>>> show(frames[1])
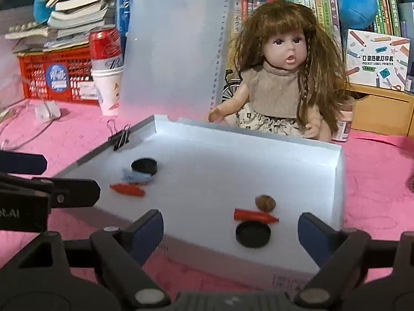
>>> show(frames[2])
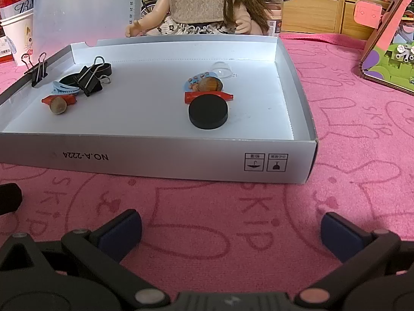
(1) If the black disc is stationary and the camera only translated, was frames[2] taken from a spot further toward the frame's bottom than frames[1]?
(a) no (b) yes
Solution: b
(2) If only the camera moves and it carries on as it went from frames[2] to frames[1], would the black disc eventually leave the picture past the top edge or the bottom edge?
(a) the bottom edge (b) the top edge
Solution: a
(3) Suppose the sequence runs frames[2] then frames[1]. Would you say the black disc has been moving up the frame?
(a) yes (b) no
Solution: b
